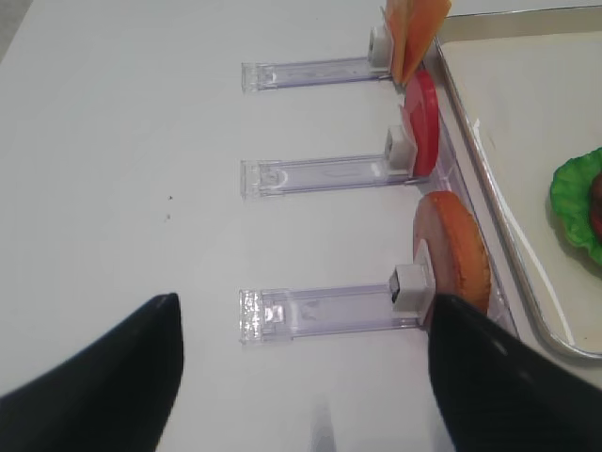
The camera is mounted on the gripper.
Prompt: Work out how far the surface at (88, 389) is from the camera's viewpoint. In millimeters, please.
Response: 74 millimeters

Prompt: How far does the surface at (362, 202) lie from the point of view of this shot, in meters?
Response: 0.383 meters

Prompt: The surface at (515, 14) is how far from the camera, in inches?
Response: 19.4 inches

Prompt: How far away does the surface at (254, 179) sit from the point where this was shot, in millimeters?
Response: 403 millimeters

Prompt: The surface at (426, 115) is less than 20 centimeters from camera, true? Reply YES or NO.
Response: NO

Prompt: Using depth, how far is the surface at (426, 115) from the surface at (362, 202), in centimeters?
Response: 8.9 centimeters

